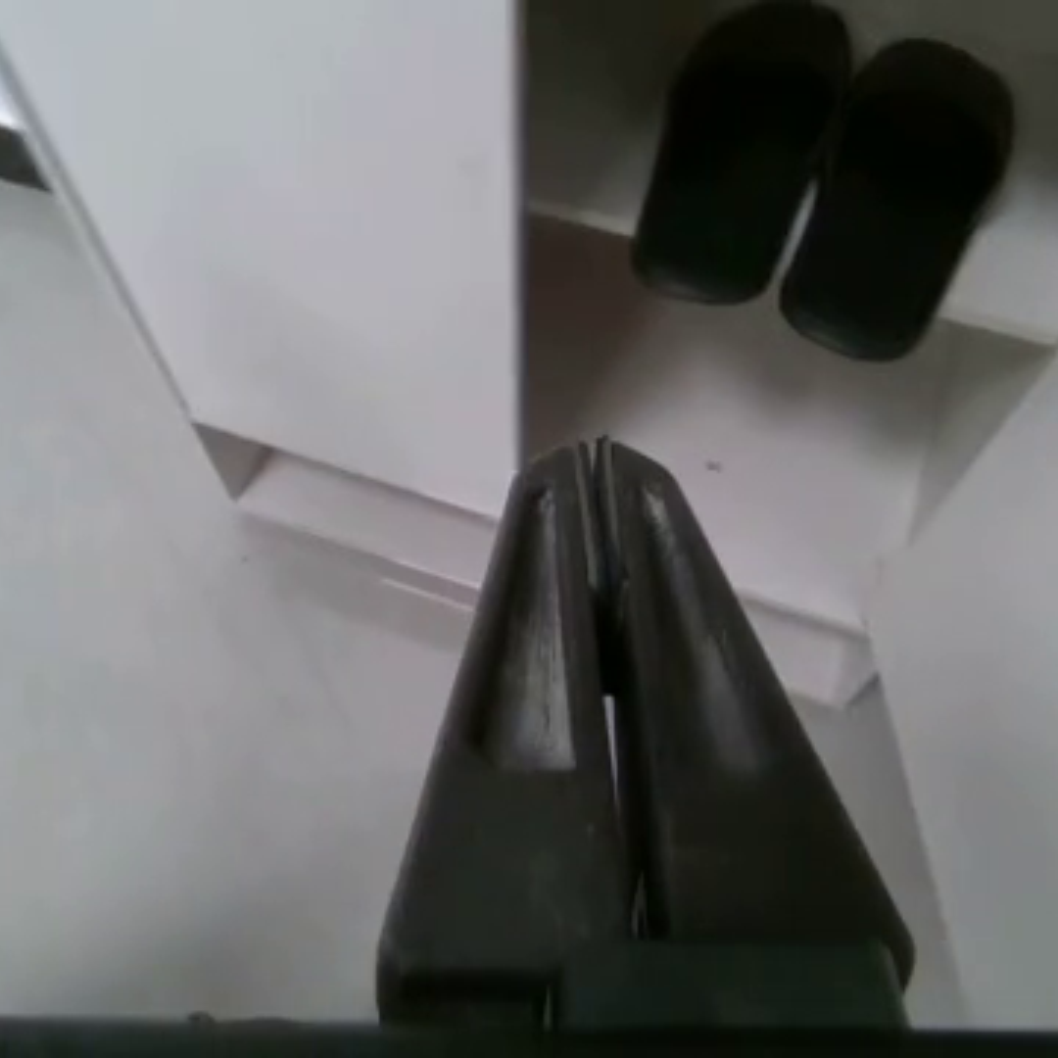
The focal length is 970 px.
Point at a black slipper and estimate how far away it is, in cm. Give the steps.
Position in the image: (753, 101)
Opposite edges: (666, 123), (813, 174)
Apparent size = sqrt((813 - 666)^2 + (174 - 123)^2) = 156 px
True size: about 8.6 cm
Distance = focal length * true size / apparent size = 970 * 8.6 / 156 = 53.5 cm
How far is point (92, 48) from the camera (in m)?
0.503
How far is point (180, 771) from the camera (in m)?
0.740
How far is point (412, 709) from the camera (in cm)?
76.0
